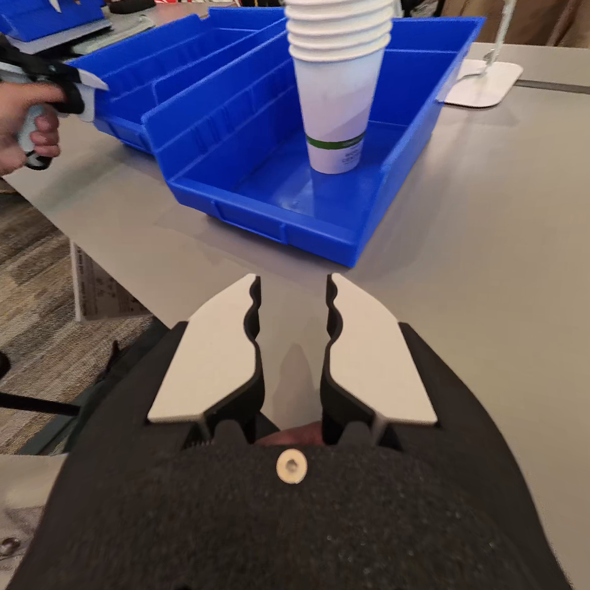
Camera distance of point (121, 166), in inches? ~14.8 inches
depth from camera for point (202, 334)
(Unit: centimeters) ~8.6 centimeters
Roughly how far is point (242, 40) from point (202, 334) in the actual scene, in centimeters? ~39.4 centimeters
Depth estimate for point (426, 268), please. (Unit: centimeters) ~21.9 centimeters
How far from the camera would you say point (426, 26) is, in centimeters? ~27.3 centimeters
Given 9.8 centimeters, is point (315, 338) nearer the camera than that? No
